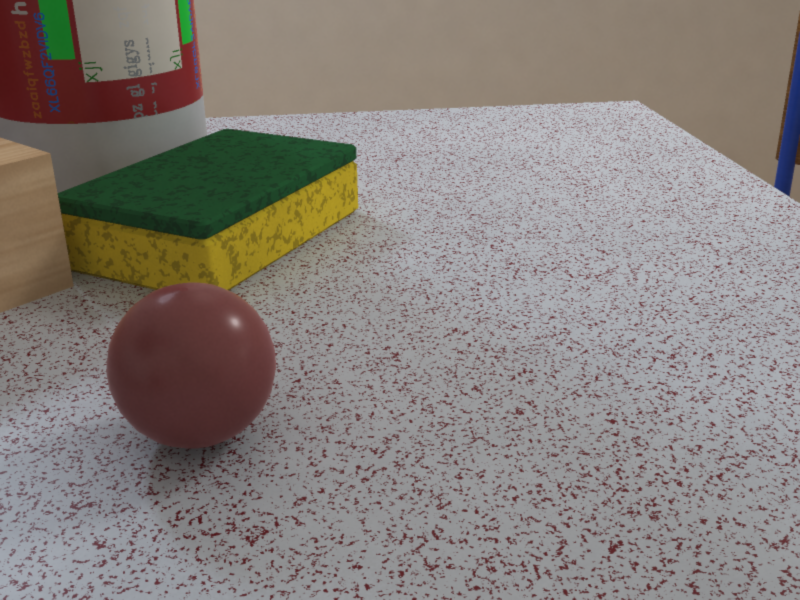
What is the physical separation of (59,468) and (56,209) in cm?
11.4

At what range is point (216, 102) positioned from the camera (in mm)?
2633

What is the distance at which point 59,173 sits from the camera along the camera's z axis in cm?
36.7

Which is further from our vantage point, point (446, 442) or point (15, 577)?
point (446, 442)

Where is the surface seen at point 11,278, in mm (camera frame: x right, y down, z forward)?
(-125, -7, 298)

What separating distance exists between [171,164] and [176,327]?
0.16m

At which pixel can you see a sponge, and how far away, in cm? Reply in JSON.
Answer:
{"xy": [208, 209], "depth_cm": 30.2}

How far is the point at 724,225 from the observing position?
363mm

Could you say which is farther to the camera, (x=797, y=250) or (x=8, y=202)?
(x=797, y=250)

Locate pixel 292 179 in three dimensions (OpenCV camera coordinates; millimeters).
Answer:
(-39, -43, 332)

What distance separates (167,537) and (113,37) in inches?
8.76

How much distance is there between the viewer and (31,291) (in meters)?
0.30

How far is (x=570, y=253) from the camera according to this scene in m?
0.34

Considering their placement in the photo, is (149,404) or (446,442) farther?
(446,442)

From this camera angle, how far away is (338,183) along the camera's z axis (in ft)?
1.19

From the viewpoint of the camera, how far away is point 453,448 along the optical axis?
225 mm

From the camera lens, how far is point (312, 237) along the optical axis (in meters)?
0.35

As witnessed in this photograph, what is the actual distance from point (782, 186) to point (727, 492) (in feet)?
5.04
